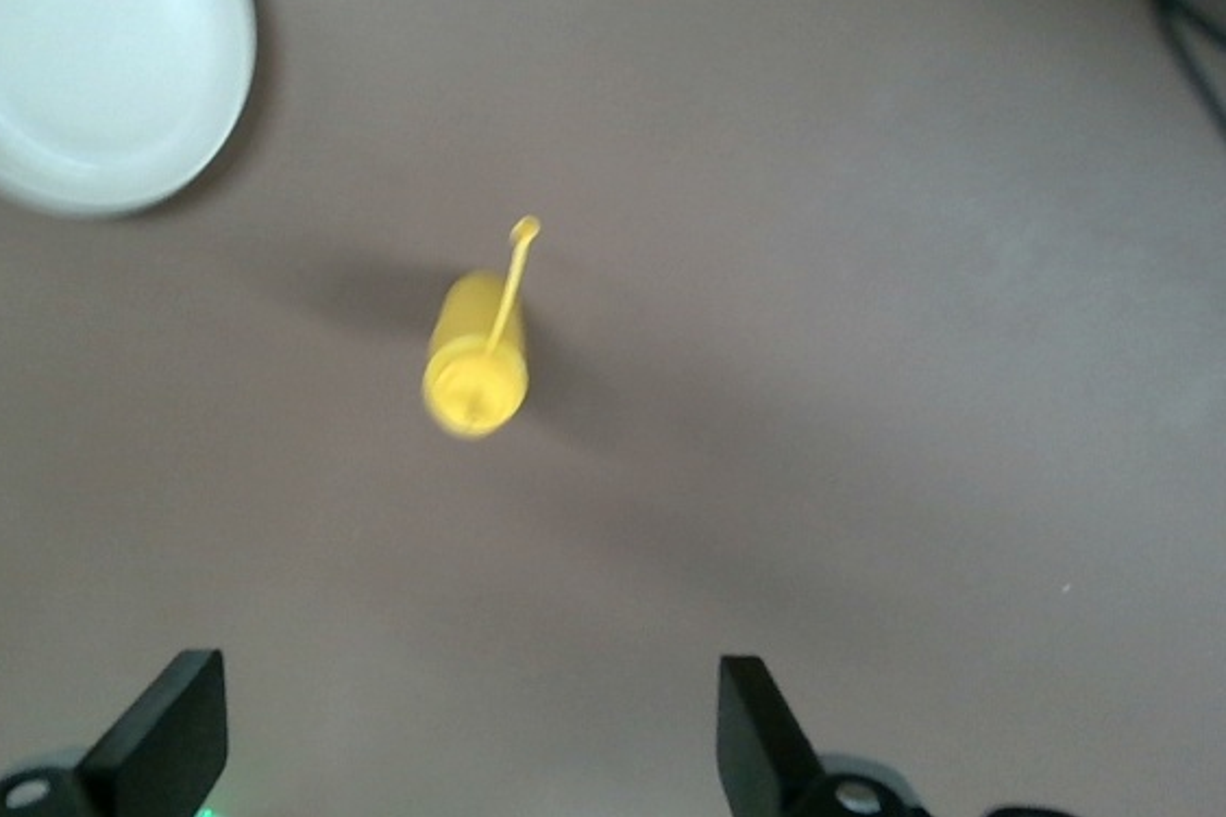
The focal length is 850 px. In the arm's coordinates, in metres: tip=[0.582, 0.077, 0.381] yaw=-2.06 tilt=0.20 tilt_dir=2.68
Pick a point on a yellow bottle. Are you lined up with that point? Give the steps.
Yellow bottle: pixel (477, 356)
Going straight down, the gripper lands at: (503, 337)
Error right in the picture ≈ -0.012 m
Error up in the picture ≈ -0.007 m
Picture right, in the arm's axes = (cos(yaw), sin(yaw)) = (cos(-2.06), sin(-2.06)) = (-0.470, -0.883)
Picture up, in the arm's axes = (-sin(yaw), cos(yaw)) = (0.883, -0.470)
Move = error right × picture right + error up × picture up = -0.012 × (-0.470, -0.883) + (-0.007) × (0.883, -0.470) = (-0.001, 0.014) m
Goal = tip + move = (0.582, 0.077) + (-0.001, 0.014) = (0.581, 0.091) m
Length of the move = √((-0.001)² + 0.014²) = 0.014 m
Lined up (within 0.02 m)? 0.014 < 0.02, so yes
